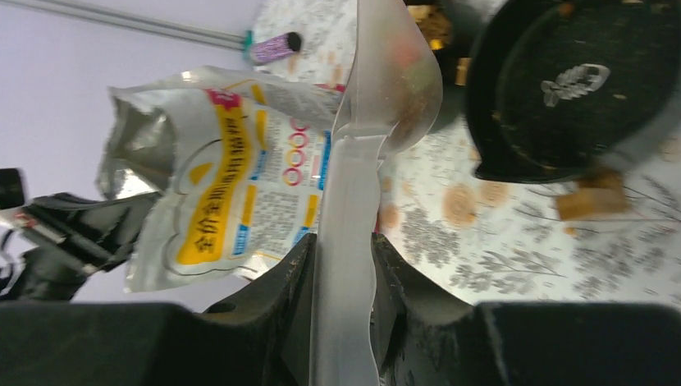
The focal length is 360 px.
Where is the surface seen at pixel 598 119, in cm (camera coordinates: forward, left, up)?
(20.8, -15.4, 4.4)

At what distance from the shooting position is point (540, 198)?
26.5 cm

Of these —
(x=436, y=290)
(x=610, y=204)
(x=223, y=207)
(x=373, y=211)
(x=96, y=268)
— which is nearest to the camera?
(x=436, y=290)

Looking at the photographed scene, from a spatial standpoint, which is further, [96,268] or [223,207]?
[96,268]

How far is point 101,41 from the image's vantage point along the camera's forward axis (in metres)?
0.86

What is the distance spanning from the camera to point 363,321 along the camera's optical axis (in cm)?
12.1

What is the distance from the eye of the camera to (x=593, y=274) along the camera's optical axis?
0.760ft

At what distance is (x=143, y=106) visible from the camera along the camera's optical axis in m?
0.31

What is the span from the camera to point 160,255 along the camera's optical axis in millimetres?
304

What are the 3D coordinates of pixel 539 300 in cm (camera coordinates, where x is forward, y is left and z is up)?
(26.4, -15.1, -8.2)

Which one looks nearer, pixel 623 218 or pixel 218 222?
pixel 623 218

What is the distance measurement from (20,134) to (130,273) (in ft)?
2.29

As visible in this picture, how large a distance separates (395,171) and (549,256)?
0.654ft

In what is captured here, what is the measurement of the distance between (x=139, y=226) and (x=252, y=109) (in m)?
0.19

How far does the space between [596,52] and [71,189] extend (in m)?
0.93

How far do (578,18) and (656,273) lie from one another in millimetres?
161

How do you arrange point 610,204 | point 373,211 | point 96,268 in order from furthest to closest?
point 96,268
point 610,204
point 373,211

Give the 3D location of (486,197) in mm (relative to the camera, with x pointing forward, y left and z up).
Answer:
(308, -128, -4)

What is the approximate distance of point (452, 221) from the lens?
13.46 inches

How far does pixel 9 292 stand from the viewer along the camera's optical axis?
1.203 ft

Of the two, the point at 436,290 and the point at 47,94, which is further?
the point at 47,94

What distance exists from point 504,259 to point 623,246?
8.7cm

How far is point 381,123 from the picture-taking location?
0.15m
